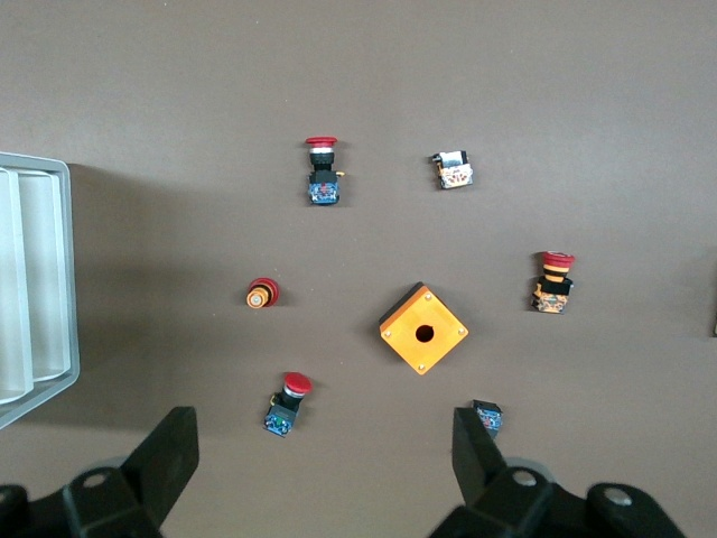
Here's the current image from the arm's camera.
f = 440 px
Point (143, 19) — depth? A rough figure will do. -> 50 cm
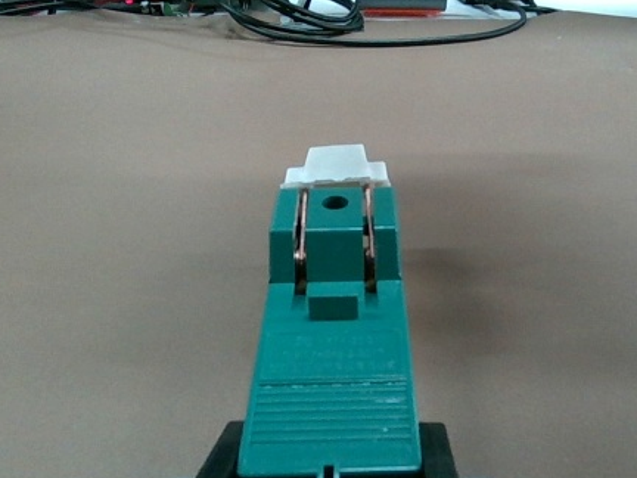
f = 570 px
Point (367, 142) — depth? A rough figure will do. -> 34 cm
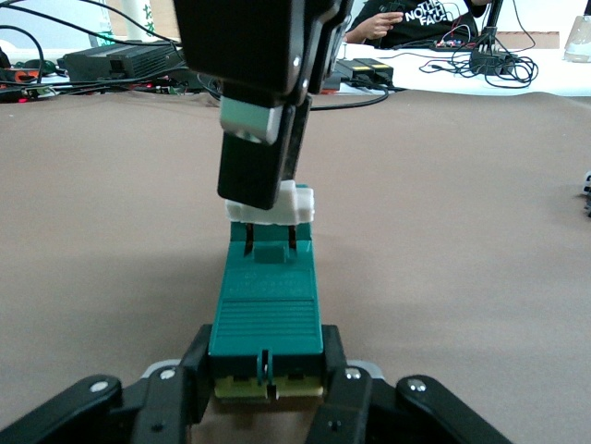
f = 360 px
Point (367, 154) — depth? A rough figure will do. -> 37 cm
